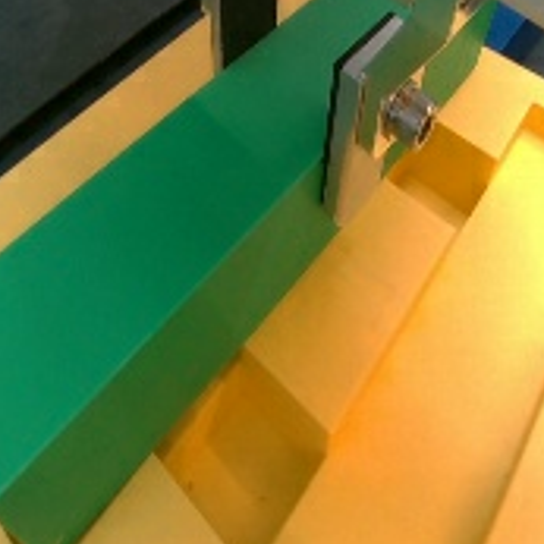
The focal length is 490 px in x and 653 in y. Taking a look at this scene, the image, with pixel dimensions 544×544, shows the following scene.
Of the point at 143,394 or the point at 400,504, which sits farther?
the point at 400,504

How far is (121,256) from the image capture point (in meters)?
0.11

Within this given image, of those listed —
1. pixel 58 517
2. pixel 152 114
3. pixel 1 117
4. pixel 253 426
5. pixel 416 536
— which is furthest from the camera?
pixel 1 117

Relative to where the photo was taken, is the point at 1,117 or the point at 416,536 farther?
the point at 1,117

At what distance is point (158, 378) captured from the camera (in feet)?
0.36

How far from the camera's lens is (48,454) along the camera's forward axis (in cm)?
9.1

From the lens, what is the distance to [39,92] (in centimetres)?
25.9

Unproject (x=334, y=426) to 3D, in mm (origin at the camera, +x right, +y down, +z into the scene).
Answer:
(17, 31, 133)

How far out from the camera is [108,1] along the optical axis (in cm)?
27.9

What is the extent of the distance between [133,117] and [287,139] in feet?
0.28

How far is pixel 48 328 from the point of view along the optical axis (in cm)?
9.9

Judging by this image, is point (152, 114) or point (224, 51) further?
point (152, 114)

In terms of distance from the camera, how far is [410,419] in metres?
0.14

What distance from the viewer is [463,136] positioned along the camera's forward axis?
18.4 cm

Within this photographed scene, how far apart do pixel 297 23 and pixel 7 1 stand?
0.19m

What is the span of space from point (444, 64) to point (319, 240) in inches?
2.59

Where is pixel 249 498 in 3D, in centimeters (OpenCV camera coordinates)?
(-0.7, 5.0, 14.9)

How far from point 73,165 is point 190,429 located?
8.5cm

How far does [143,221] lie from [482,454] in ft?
0.34

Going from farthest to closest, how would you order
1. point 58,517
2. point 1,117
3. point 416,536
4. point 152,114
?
point 1,117 → point 152,114 → point 416,536 → point 58,517

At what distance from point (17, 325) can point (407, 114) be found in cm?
8.9

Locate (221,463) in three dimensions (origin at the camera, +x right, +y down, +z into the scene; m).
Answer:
(-0.015, 0.044, 0.153)

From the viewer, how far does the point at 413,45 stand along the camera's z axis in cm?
10.5
